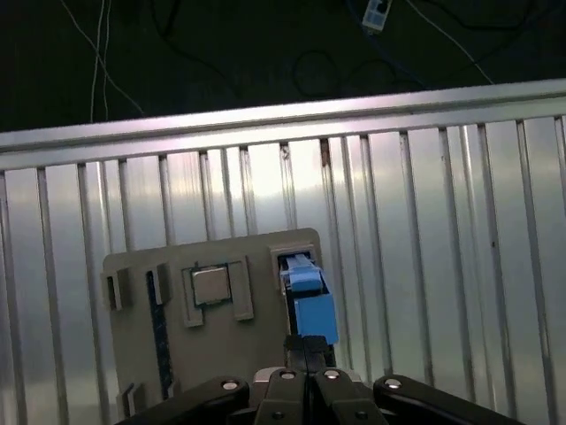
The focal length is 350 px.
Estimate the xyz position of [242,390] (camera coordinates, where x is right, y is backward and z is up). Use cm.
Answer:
(-1.2, -10.6, -5.3)

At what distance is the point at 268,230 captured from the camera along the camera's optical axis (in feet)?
1.13

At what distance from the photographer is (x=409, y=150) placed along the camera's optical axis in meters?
0.35

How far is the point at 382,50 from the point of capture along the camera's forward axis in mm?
1195

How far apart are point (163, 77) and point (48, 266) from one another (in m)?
1.00

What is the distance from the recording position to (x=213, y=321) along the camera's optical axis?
33.2 centimetres

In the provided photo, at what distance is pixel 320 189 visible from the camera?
34.8 centimetres

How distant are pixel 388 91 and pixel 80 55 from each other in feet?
3.47

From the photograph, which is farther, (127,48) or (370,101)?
(127,48)

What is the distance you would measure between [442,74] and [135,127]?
118.4 cm

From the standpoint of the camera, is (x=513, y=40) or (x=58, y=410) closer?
(x=58, y=410)

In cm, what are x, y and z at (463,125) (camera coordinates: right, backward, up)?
(18.4, -35.1, 9.2)

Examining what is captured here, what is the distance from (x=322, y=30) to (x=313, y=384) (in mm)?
1279

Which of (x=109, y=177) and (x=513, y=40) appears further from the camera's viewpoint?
(x=513, y=40)

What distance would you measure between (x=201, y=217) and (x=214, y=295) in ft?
0.25

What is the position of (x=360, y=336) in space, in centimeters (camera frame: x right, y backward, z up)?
(7.8, -34.5, -11.9)

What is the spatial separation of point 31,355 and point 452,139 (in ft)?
1.53

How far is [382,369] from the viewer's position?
345 millimetres

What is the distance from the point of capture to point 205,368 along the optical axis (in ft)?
1.09

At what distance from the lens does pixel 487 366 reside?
13.76 inches

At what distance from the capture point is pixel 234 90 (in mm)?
1182
